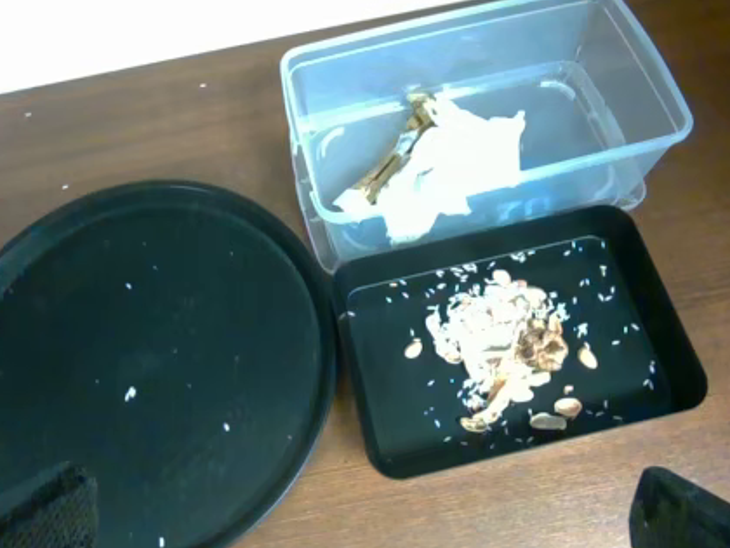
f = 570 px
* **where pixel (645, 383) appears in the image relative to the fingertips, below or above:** above
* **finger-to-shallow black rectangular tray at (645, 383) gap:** 17.6 inches
